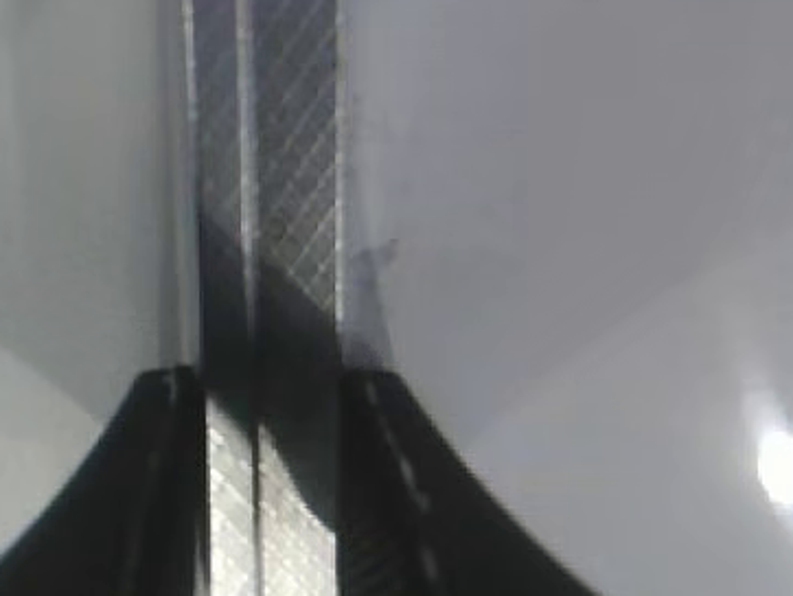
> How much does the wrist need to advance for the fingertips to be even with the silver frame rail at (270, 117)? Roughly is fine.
0.01 m.
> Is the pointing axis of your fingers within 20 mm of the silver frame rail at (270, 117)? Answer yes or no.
No.
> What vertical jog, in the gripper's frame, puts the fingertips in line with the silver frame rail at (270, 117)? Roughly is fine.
0.04 m up.
